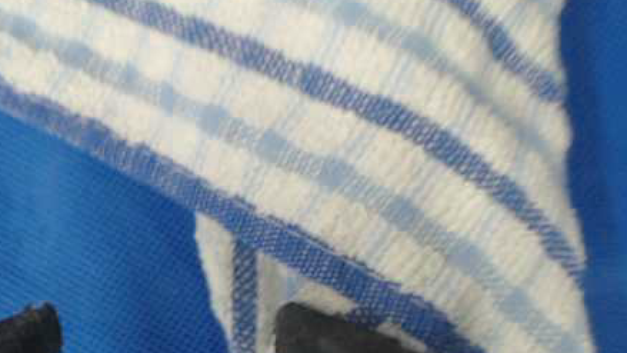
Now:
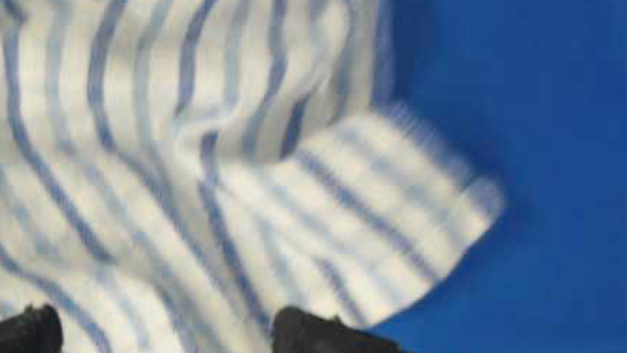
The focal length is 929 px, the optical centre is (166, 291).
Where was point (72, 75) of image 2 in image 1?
out of view
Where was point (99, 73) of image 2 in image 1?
out of view
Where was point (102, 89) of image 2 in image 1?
out of view
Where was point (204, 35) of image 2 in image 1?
out of view
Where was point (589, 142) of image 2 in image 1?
out of view
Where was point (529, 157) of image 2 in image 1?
out of view
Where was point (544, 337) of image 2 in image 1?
out of view
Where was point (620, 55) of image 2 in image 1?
out of view
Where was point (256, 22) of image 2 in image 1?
out of view
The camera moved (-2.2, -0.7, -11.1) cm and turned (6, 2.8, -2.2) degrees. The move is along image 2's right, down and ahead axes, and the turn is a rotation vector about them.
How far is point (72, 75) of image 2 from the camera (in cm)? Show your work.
Same point in image 1: out of view, so can't triangulate
Depth by eye: about 29.0 cm
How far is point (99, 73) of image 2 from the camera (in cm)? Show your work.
Same point in image 1: out of view, so can't triangulate
Depth by eye: about 29.0 cm
